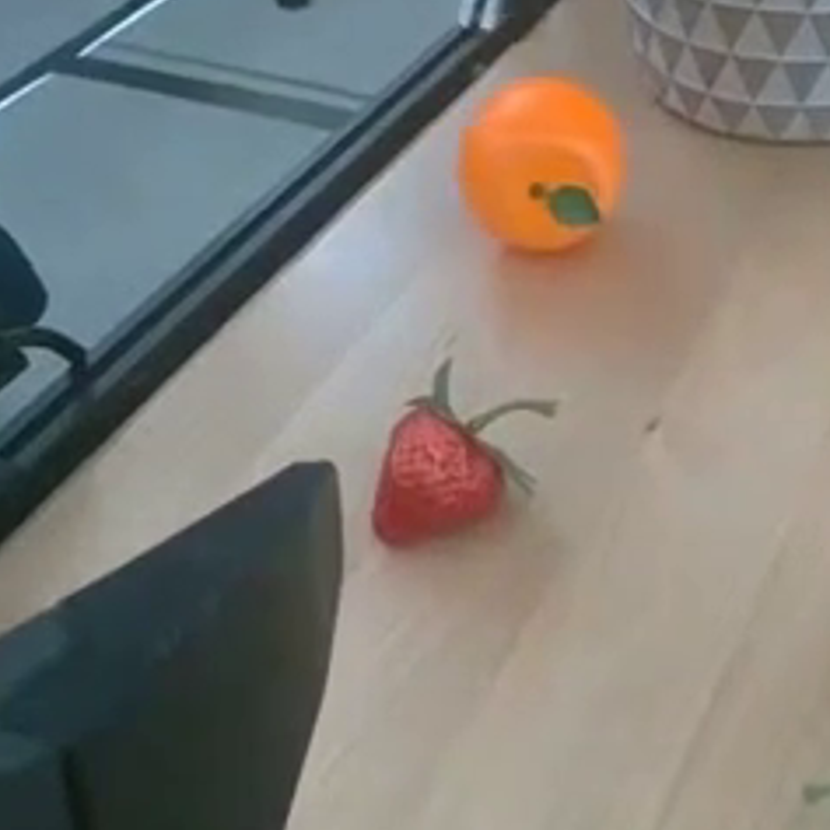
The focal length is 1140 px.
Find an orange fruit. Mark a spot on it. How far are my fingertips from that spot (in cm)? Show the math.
Where the fingertips would meet: at (648, 549), depth ≈ 10.9 cm
Orange fruit: at (537, 159), depth ≈ 35.3 cm
Forward = object depth − fingertip depth = 35.3 − 10.9 = 24.4 cm
Right of the fingertips ≈ -1.1 cm
Down from the fingertips ≈ -8.0 cm
Total distance = √(forward² + right² + down²) = √(24.4² + (-1.1)² + (-8.0)²) = 25.7 cm
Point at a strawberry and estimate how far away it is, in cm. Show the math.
Pixel: (446, 471)
Edges: (391, 443), (502, 486)
Span in pixels = √((502 − 391)² + (486 − 443)²) = 119 px
Actual span ≈ 3.0 cm
Depth = focal length × actual span / span in pixels = 1140 × 3.0 / 119 = 28.7 cm
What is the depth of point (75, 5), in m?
2.78
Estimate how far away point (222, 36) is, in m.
2.58
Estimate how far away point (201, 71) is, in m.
2.45
